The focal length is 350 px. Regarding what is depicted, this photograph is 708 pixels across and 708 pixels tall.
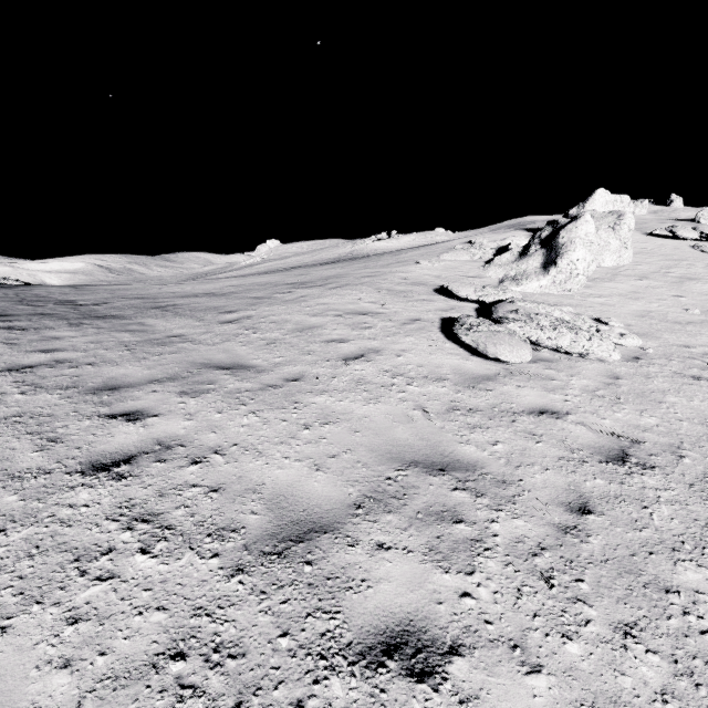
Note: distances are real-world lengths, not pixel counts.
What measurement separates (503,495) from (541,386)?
10.1 feet

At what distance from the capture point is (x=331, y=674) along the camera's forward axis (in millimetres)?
2121

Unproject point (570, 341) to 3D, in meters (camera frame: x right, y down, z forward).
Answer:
(4.37, -0.26, 7.15)

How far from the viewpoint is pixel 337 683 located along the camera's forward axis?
6.84ft

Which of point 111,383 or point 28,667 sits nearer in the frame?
point 28,667

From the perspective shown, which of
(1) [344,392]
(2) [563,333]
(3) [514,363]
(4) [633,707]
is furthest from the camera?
(2) [563,333]

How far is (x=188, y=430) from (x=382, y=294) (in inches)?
314

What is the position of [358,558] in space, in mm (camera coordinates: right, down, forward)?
(40, 1644, 2852)

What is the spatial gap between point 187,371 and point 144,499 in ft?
10.6

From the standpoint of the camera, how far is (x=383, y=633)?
2.35 meters

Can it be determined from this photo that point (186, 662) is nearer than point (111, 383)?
Yes

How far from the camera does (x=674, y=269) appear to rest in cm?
1399

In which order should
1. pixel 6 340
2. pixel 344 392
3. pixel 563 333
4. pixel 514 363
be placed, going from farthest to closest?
pixel 6 340 → pixel 563 333 → pixel 514 363 → pixel 344 392

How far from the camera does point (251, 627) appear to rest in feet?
7.65

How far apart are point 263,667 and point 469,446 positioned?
306 centimetres

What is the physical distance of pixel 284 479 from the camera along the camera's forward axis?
11.9 feet

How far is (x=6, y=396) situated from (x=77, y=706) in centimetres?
492

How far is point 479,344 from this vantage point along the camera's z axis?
6676 mm

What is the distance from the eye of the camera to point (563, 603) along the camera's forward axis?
2.60m

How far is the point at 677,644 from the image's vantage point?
2.39 m

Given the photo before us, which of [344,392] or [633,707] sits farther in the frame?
[344,392]

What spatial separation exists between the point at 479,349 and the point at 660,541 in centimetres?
392

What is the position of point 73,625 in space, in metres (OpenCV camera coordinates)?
(-1.81, 1.75, 2.28)
